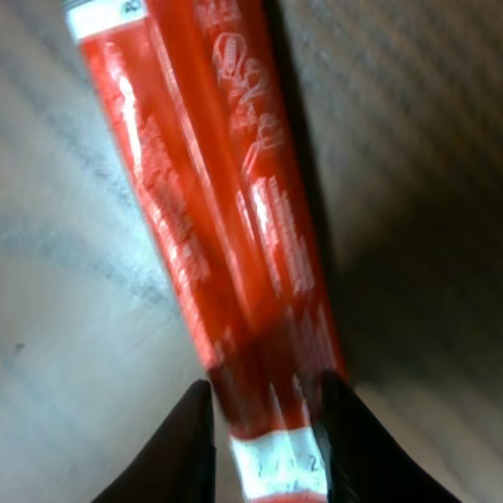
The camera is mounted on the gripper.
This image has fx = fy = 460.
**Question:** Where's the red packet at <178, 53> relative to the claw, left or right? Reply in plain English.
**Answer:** For alignment with the red packet at <178, 53>, the direction of travel is left.

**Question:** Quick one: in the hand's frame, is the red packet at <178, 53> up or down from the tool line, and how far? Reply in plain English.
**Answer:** The up/down offset of the red packet at <178, 53> from the tool axis, in gripper coordinates, is 7.0 cm up.

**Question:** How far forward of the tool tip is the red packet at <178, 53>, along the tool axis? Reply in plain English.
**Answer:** Along the gripper's pointing direction, the red packet at <178, 53> lies ahead of the fingertips by 0.7 cm.

